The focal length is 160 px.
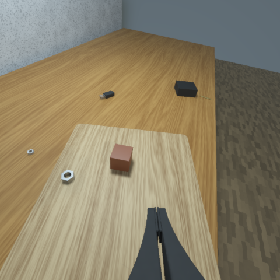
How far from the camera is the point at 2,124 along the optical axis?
1.202 feet

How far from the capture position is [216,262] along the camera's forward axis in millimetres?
218

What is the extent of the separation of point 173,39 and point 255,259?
5.147 ft

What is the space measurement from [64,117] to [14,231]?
10.22 inches

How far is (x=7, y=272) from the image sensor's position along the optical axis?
0.638 ft

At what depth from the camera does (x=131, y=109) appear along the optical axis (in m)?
0.46

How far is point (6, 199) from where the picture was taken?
0.831 ft

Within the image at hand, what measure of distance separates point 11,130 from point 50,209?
0.723ft

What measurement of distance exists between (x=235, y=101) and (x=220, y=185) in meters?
1.69

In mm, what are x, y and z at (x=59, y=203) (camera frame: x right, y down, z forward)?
(-128, 101, 255)

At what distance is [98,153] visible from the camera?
1.092 ft

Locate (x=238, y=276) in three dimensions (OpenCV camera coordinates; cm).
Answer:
(59.0, 81.4, 92.1)

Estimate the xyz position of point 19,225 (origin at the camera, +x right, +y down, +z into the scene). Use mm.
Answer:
(-171, 122, 230)

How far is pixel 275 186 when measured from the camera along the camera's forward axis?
1.39 metres

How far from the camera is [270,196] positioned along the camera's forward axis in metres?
1.32

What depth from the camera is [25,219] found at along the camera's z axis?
0.24m
